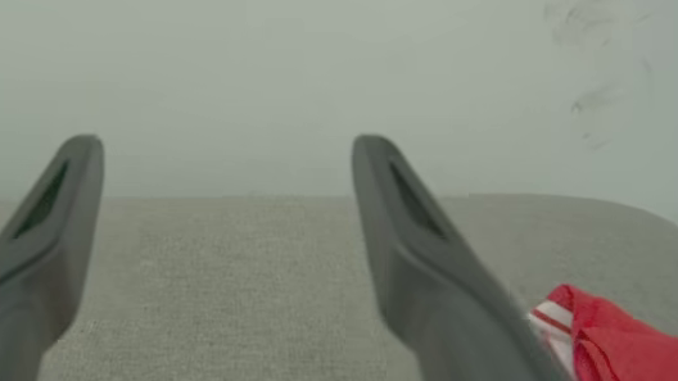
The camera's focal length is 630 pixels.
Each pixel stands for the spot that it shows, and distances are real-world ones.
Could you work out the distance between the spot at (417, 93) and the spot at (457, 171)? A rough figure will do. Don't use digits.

four inches

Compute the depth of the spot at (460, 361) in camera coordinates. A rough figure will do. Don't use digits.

three inches

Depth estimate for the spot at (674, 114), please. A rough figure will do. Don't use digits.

twenty-eight inches

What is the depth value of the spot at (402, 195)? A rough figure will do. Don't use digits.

four inches

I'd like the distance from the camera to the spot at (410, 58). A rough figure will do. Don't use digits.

twenty-six inches

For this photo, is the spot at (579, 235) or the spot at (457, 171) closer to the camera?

the spot at (579, 235)

